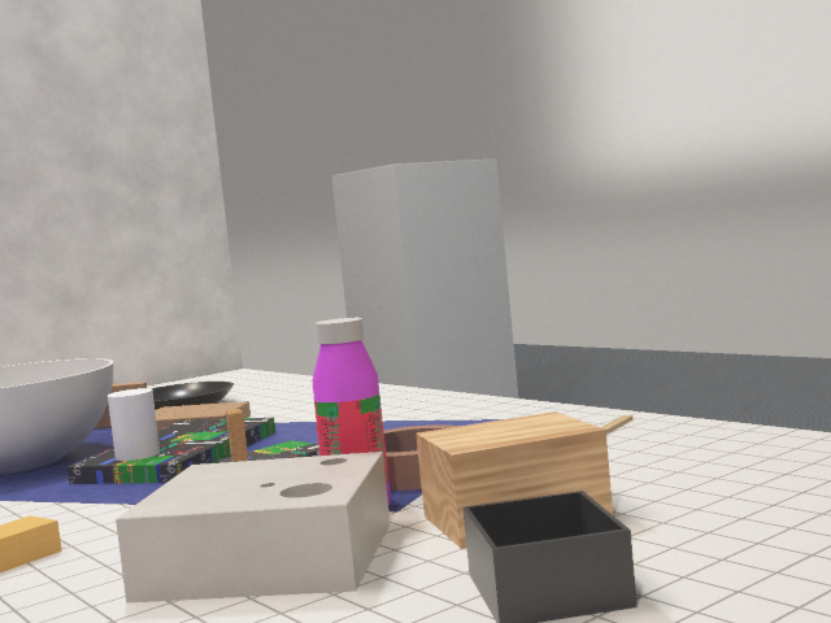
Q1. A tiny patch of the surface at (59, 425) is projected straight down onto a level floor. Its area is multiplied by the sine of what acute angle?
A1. roughly 29 deg

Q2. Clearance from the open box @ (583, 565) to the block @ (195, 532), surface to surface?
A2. roughly 0.056m

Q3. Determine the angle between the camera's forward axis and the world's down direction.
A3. roughly 85 deg

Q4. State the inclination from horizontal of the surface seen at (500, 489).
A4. roughly 90 deg

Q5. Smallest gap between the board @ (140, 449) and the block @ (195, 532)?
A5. roughly 0.153m

